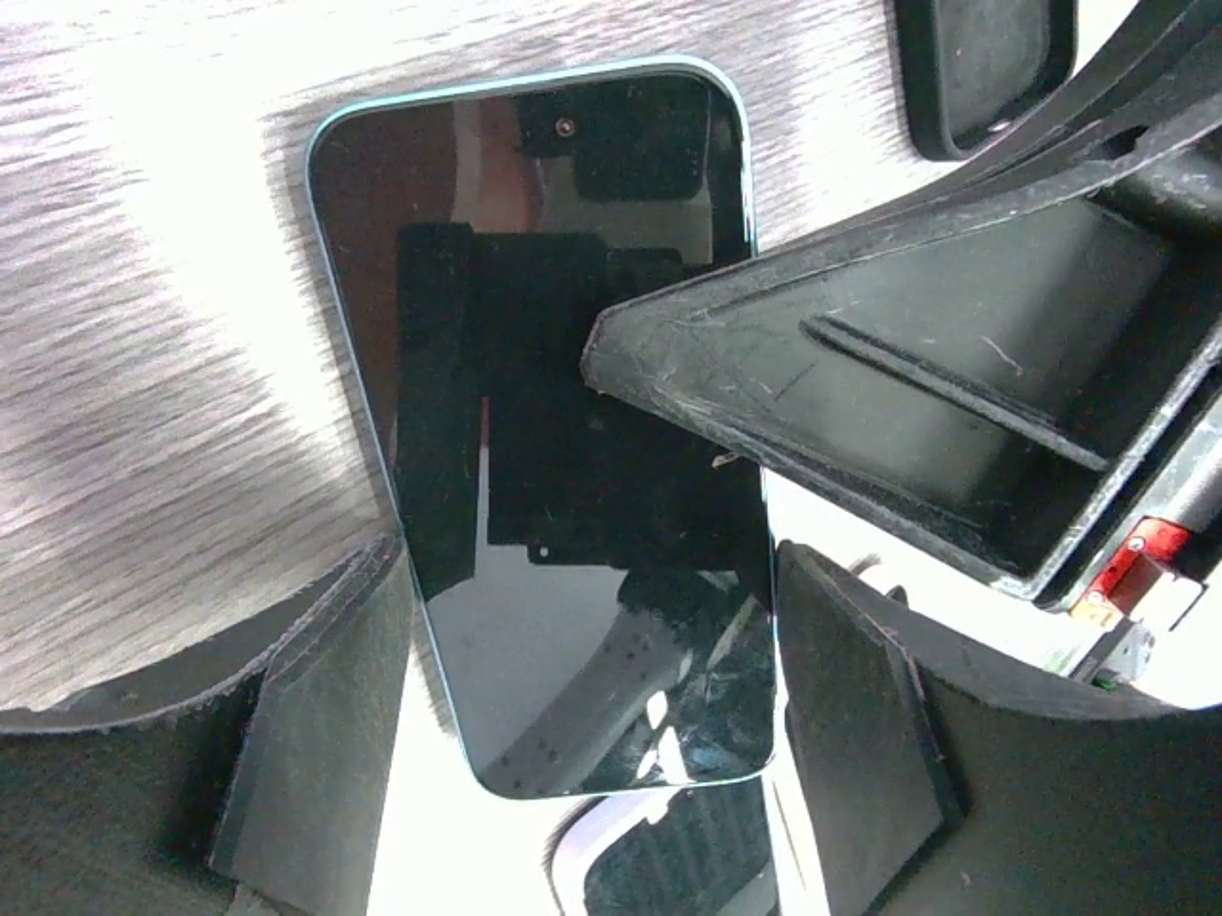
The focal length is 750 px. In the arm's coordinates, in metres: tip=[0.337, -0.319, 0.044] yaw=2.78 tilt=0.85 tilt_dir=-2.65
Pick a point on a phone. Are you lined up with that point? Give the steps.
Phone: pixel (592, 542)
Going straight down, the gripper lands at: (596, 553)
Error right in the picture ~ -0.003 m
Error up in the picture ~ 0.004 m
Picture right, in the arm's axes = (cos(yaw), sin(yaw)) = (cos(2.78), sin(2.78)) = (-0.935, 0.354)
Picture up, in the arm's axes = (-sin(yaw), cos(yaw)) = (-0.354, -0.935)
Move = error right * picture right + error up * picture up = -0.003 * (-0.935, 0.354) + 0.004 * (-0.354, -0.935) = (0.001, -0.005) m
Target = tip + move = (0.337, -0.319) + (0.001, -0.005) = (0.338, -0.324) m
Distance to move = sqrt(0.001**2 + (-0.005)**2) = 0.005 m
Lined up (within 0.02 m)? 0.005 < 0.02, so yes
